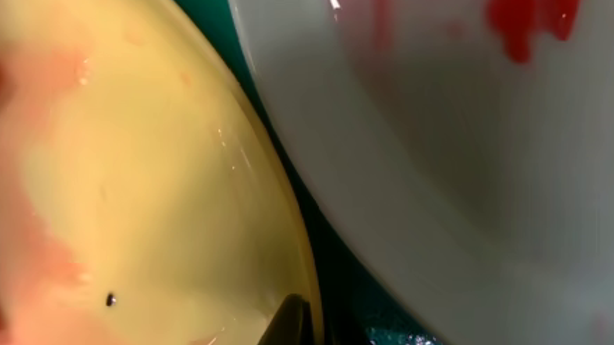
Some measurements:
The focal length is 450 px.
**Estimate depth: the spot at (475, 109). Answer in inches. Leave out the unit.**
3.2

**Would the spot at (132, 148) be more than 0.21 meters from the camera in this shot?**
no

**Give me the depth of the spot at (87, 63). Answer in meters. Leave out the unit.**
0.097

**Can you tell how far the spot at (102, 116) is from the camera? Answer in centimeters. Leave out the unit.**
10.0

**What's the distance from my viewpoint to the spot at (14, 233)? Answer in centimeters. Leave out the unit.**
11.5

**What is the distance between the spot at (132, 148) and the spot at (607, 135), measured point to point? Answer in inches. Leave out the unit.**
3.7

